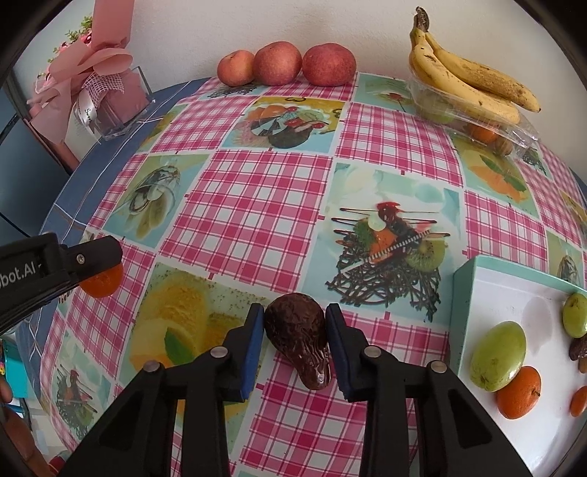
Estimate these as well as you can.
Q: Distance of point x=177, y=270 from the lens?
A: 16.1 cm
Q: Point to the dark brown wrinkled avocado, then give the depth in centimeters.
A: x=297, y=338, 10.3 cm
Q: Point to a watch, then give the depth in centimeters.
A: I don't see any watch in this image.
